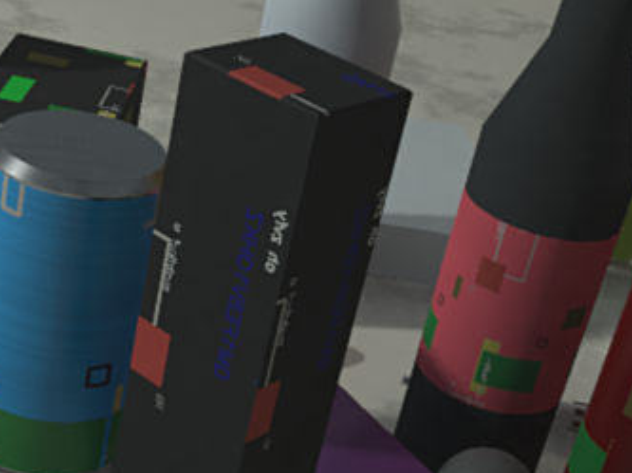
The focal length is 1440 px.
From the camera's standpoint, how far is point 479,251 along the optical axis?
534 millimetres

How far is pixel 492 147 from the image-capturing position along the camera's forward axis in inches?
20.62

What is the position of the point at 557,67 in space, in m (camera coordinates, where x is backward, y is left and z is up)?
(-0.511, -0.084, 0.058)

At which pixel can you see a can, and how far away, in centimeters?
(55,289), 47.9 centimeters

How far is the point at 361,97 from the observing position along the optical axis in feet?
1.174

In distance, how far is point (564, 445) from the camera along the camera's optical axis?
2.028ft

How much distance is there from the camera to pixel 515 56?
1.108m

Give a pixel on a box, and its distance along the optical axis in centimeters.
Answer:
[238, 356], 37.5 centimeters

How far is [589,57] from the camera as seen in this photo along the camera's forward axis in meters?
0.507

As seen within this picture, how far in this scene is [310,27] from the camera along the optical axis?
0.603 metres

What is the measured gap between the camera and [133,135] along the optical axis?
0.507 m
